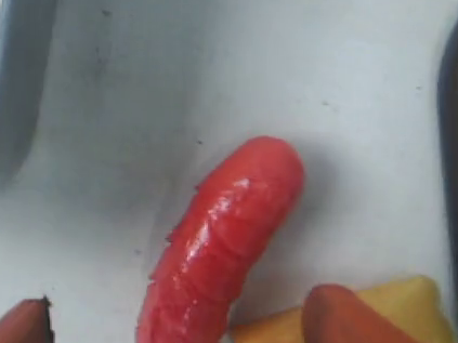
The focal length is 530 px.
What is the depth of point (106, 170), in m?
0.182
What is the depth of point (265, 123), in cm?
17.1
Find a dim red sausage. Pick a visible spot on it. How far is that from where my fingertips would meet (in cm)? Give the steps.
Where the fingertips would meet: pixel (187, 338), depth ≈ 12.0 cm
Dim red sausage: pixel (245, 198), depth ≈ 15.4 cm
Ahead = object depth − fingertip depth = 15.4 − 12.0 = 3.4 cm
Right of the fingertips ≈ 1.7 cm
Down from the fingertips ≈ -3.1 cm
Straight-line distance = √(ahead² + right² + down²) = √(3.4² + 1.7² + (-3.1)²) = 4.9 cm
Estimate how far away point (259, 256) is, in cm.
16.3
